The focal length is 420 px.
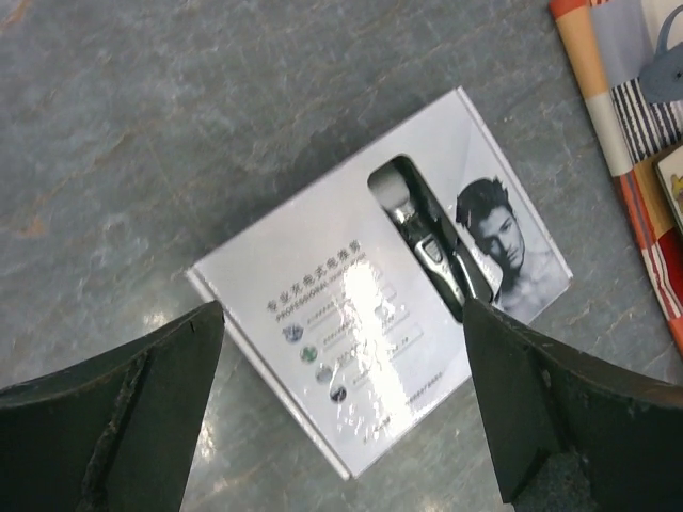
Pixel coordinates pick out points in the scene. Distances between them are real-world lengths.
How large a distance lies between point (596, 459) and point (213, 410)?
13.41 inches

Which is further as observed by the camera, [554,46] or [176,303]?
[554,46]

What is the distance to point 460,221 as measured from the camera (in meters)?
0.354

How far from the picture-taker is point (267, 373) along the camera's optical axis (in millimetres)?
309

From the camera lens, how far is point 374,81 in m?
0.398

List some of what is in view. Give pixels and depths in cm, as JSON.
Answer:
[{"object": "slim black-and-silver hair clipper", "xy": [432, 251], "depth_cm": 34.7}]

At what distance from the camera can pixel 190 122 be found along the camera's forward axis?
0.352 m

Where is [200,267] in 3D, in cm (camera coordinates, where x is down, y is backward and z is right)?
(0.7, -29.7, -10.5)

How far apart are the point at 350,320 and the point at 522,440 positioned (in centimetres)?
23.1

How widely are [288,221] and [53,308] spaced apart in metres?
0.198

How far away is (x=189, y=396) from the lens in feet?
0.383

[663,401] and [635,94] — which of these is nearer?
[663,401]

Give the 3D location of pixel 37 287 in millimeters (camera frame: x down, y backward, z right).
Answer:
(23, -321, -240)

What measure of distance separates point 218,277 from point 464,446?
0.996ft

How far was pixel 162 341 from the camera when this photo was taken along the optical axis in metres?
0.102

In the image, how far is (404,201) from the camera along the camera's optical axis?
0.340 meters

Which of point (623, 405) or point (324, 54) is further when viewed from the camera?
point (324, 54)

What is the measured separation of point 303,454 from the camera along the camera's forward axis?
1.242 feet
